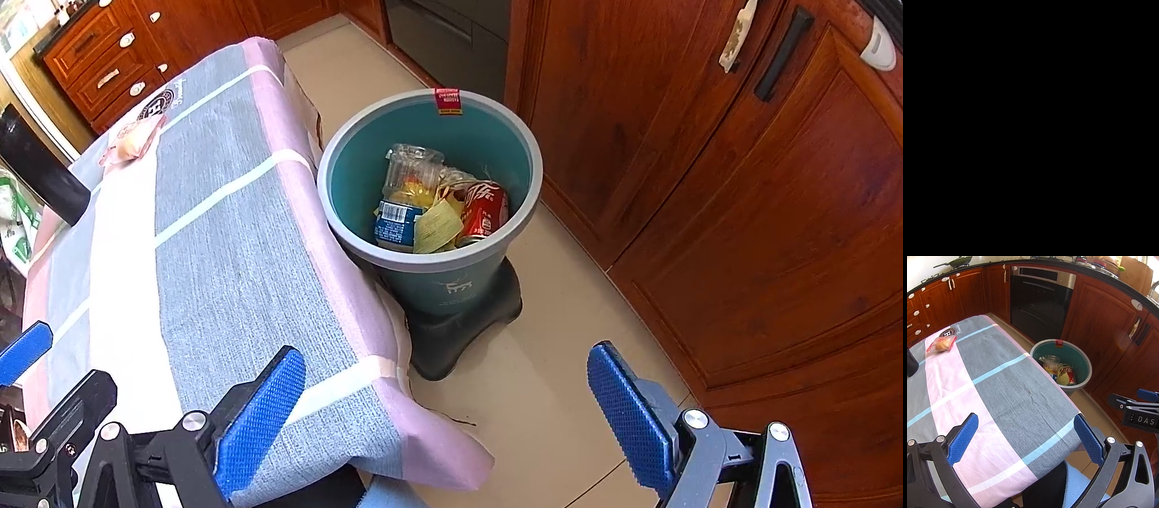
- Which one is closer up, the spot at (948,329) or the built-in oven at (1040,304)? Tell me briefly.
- The spot at (948,329) is closer.
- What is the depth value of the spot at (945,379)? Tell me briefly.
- Its depth is about 254 mm.
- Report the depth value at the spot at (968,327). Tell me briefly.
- About 397 mm from the camera.
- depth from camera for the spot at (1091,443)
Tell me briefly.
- It's about 76 mm away.
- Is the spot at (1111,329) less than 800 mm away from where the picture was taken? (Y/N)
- Y
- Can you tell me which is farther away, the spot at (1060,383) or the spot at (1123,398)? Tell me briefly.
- The spot at (1060,383), by depth.
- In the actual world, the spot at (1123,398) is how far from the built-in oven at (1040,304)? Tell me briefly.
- Estimated: 760 mm.
